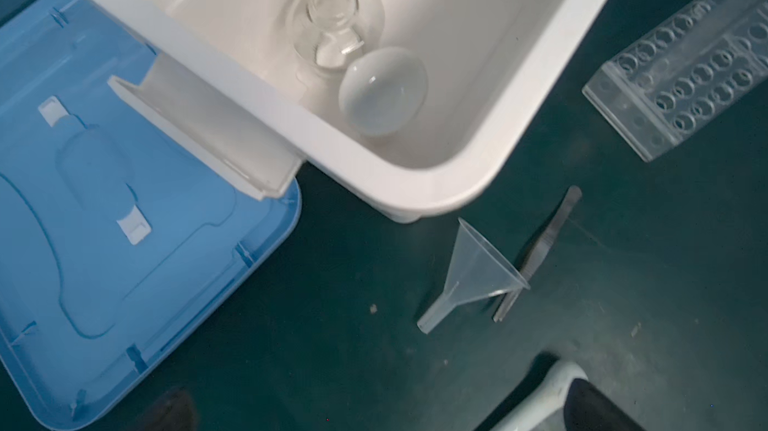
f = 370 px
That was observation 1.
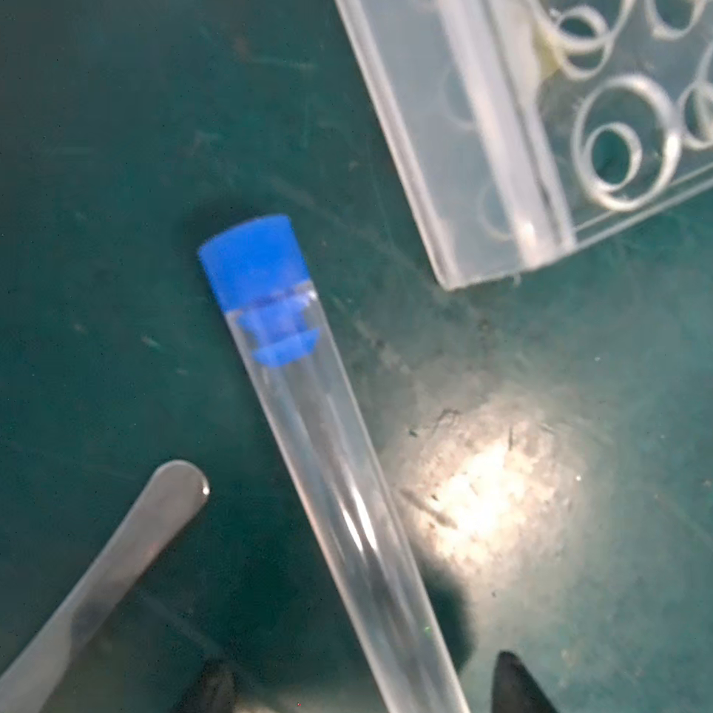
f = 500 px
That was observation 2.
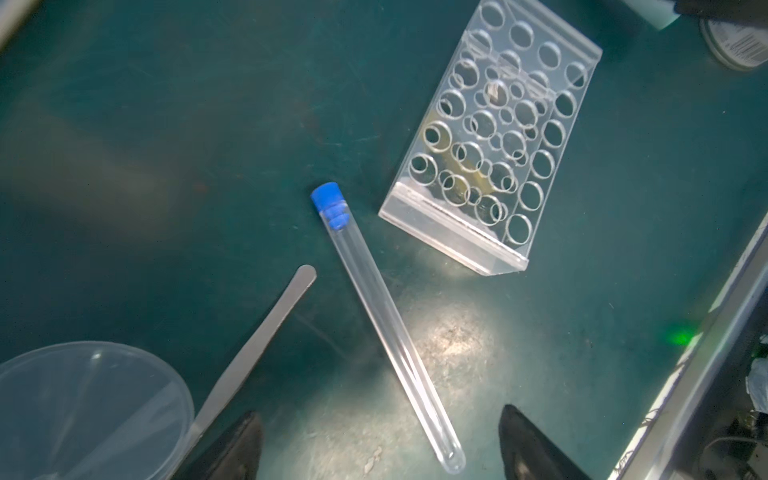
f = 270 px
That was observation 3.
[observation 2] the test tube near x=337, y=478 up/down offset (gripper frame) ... Up by 1.1 inches
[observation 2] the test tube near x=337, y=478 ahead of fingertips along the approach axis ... 0.7 inches
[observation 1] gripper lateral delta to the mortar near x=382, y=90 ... Right by 0.3 inches
